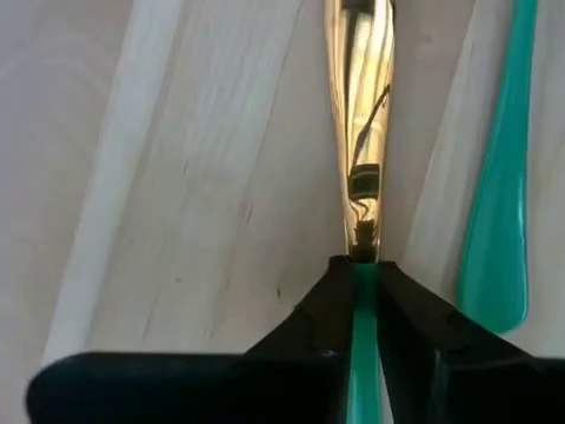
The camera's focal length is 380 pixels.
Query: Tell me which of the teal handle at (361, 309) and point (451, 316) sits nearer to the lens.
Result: point (451, 316)
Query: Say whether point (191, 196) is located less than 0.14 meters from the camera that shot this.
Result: yes
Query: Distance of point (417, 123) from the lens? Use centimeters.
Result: 10.0 centimeters
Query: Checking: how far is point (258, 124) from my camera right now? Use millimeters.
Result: 105 millimeters
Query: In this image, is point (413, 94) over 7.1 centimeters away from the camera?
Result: yes
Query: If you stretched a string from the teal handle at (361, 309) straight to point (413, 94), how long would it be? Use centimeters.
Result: 5.9 centimeters
